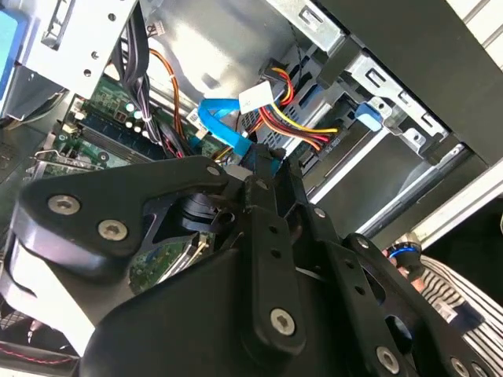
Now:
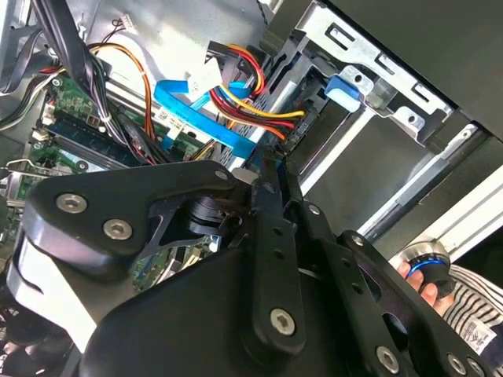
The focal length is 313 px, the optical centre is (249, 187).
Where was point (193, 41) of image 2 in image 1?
[218, 48]
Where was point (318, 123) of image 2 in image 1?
[346, 138]
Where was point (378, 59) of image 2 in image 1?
[400, 95]
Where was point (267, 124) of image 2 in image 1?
[307, 137]
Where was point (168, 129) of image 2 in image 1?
[197, 129]
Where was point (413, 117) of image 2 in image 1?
[417, 136]
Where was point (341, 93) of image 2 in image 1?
[369, 117]
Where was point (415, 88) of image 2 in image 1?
[424, 116]
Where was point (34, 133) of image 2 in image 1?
[65, 126]
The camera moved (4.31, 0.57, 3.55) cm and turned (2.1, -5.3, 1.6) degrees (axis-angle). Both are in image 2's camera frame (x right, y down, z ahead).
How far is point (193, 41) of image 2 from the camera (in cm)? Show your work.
Same point in image 1: (218, 48)
Lens distortion: small
Without the rotation = (218, 48) rotated by (-2.1, 5.3, -1.6) degrees = (244, 63)
Parallax in x = 244 - 193 = 51 px
Pixels from centre = 244 - 249 = -5 px
Depth = (focal length * move right - pixels from centre * move ahead) / parallax = (313 * 4.31 - (-5) * 3.55) / 51 = (1349.03 - (-17.75)) / 51 = 1366.78 / 51 = 26.8 cm
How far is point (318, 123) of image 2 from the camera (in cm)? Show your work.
Same point in image 1: (346, 138)
Lens distortion: small
Without the rotation = (346, 138) rotated by (-2.1, 5.3, -1.6) degrees = (377, 145)
Parallax in x = 377 - 318 = 59 px
Pixels from centre = 377 - 249 = 128 px
Depth = (focal length * move right - pixels from centre * move ahead) / parallax = (313 * 4.31 - 128 * 3.55) / 59 = (1349.03 - 454.4) / 59 = 894.63 / 59 = 15.2 cm
